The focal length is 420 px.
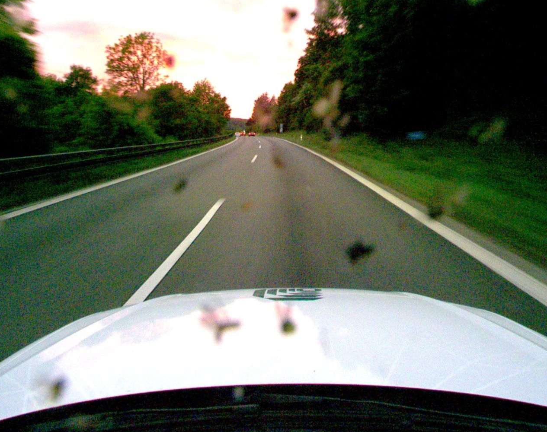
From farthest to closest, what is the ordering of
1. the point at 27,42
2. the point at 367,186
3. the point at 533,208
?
1. the point at 27,42
2. the point at 367,186
3. the point at 533,208

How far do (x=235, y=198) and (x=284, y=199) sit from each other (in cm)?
108

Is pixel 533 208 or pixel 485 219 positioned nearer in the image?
pixel 533 208

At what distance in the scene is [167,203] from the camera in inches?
356

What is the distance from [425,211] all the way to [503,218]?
1.75m

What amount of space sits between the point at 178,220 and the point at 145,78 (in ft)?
205

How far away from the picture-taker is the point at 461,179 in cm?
986

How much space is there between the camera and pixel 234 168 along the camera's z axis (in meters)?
17.0

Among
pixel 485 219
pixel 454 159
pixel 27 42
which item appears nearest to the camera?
pixel 485 219

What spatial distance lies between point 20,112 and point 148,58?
50770mm

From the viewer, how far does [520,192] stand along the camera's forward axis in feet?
27.0

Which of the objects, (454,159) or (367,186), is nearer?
(367,186)

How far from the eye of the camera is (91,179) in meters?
13.3

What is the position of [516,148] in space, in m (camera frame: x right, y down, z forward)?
(6.72, -1.81, 11.37)

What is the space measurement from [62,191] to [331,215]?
7502mm

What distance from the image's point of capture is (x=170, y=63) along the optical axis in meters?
62.2

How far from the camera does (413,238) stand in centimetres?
595

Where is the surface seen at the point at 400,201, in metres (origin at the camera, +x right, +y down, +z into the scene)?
(2.65, -0.31, 8.82)

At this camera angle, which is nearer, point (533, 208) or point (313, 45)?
point (533, 208)

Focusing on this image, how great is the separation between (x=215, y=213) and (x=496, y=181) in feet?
20.0

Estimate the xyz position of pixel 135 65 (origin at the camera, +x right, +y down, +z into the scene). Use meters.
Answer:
(-19.81, -21.11, 57.41)

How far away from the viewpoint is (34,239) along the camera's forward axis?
6.30m

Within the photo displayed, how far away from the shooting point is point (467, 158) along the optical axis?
12879 millimetres
